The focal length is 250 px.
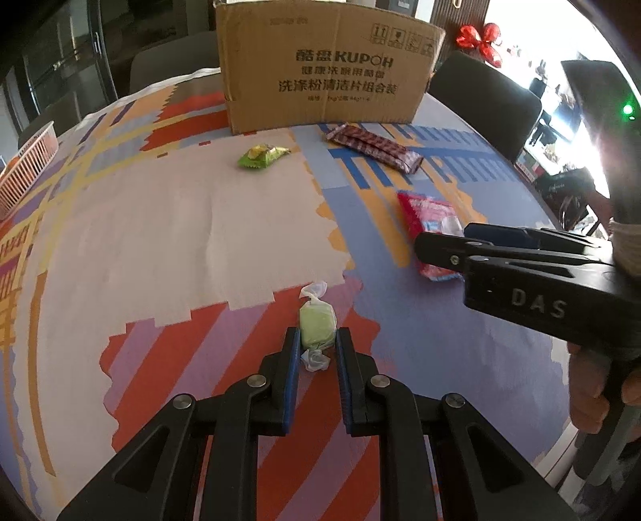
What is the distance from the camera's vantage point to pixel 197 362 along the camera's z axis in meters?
0.12

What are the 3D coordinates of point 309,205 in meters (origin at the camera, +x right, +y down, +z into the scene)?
(-0.006, -0.050, 0.178)

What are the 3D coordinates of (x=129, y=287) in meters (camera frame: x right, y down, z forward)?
(-0.131, 0.010, 0.135)

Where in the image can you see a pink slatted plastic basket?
[28,168]

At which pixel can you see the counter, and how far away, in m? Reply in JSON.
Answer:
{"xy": [160, 225], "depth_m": 0.161}

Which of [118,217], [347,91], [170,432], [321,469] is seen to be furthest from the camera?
[347,91]

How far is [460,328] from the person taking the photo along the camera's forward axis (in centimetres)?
13.9

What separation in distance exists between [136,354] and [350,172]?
215 mm

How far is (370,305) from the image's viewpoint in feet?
0.47

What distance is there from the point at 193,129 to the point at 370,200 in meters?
0.23

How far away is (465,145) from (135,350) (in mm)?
421

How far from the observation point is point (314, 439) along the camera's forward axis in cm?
10.5

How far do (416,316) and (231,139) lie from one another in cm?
23.9

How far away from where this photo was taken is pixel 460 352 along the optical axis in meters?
0.13

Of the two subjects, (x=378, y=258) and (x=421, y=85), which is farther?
(x=421, y=85)

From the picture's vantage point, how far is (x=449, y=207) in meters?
0.17

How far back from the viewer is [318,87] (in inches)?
7.79

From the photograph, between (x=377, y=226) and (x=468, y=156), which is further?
(x=468, y=156)

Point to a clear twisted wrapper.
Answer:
(317,326)

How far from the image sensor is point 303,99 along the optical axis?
0.682 ft
